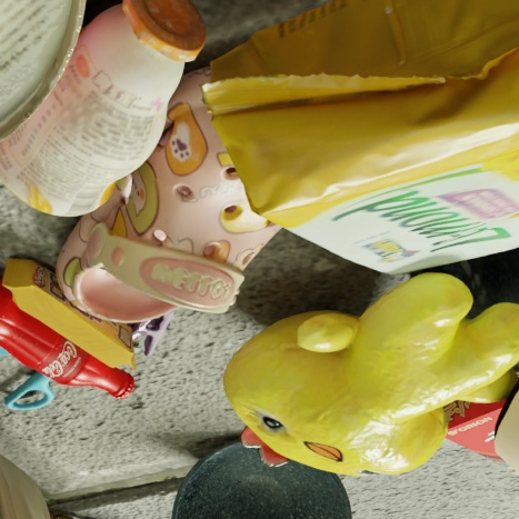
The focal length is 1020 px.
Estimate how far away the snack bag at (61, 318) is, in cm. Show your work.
Opposite edges: (4, 268), (134, 354)
Real size ~ 8.9 cm
Size in pixels = sqrt((134 - 4)**2 + (354 - 268)**2) = 156 px
Distance = focal length * real size / size in pixels = 1020 * 8.9 / 156 = 58.2 cm
